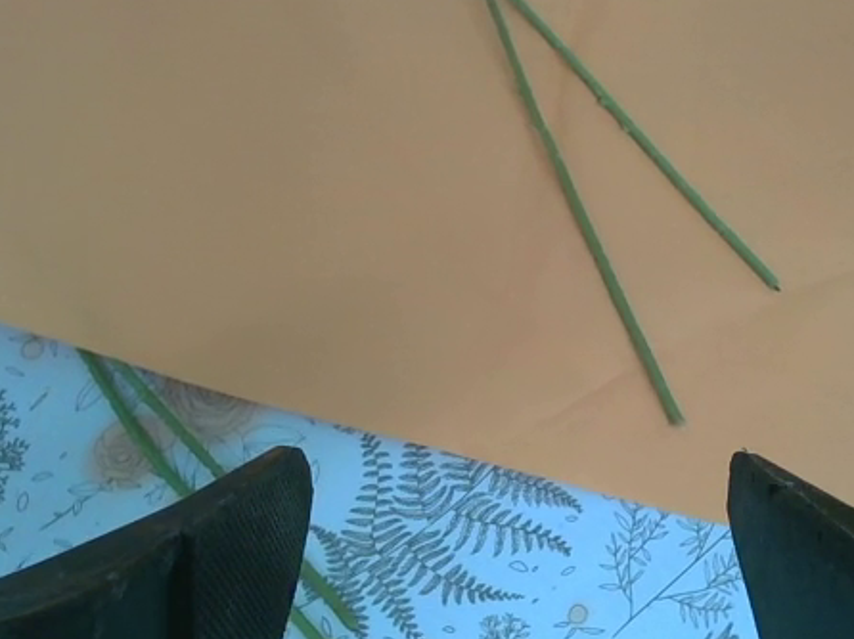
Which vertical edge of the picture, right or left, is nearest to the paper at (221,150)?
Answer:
left
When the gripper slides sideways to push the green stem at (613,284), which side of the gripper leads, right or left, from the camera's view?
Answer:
right
